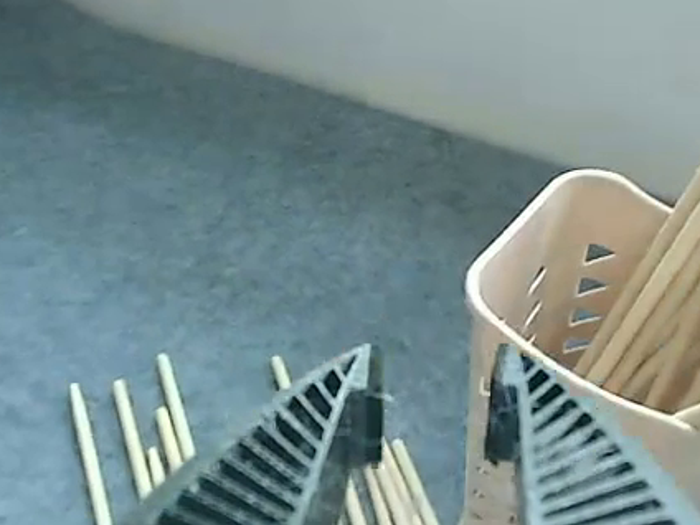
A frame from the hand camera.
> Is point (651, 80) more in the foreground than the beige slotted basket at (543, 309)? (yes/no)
no
